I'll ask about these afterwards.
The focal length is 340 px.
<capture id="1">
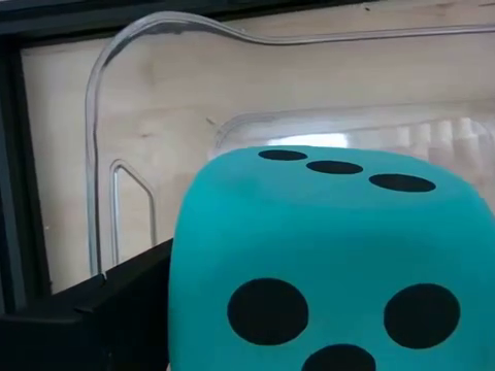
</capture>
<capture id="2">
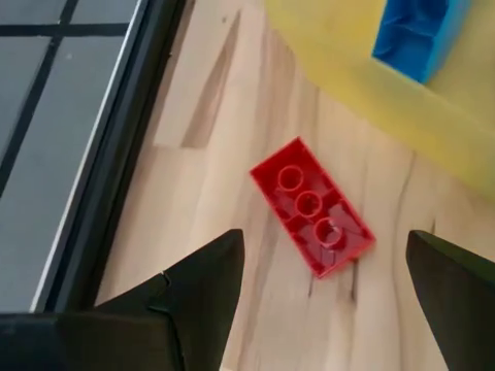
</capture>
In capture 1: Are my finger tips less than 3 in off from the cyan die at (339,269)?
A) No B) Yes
B
